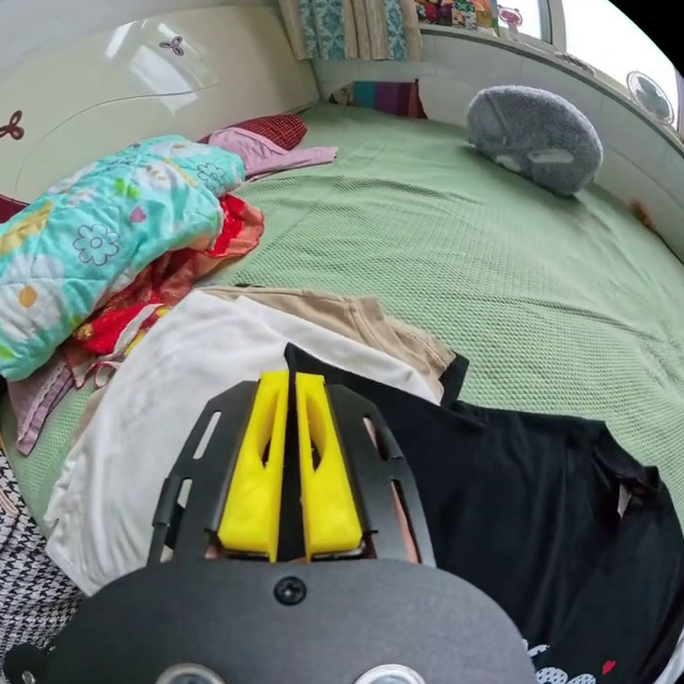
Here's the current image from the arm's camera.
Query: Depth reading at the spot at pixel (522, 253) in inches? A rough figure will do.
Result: 16 inches
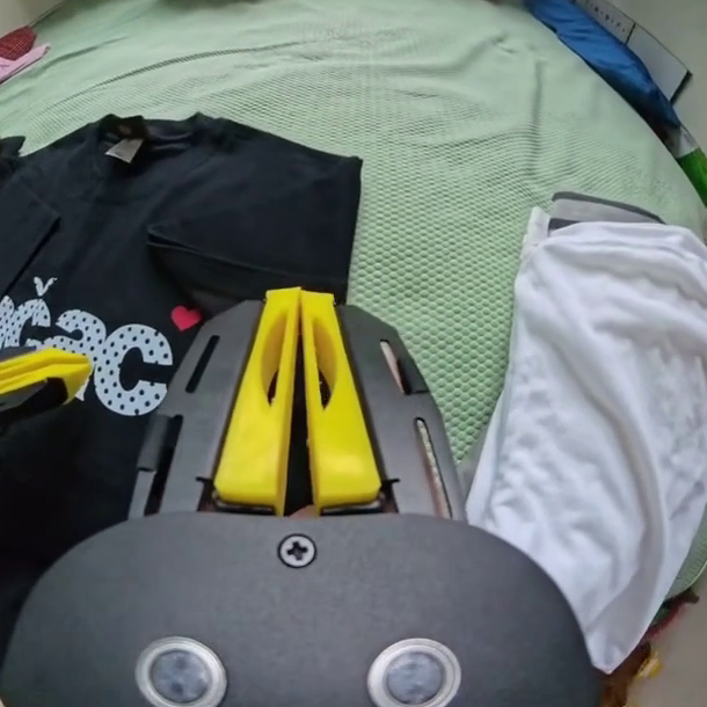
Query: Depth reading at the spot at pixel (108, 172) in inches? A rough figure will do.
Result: 10 inches
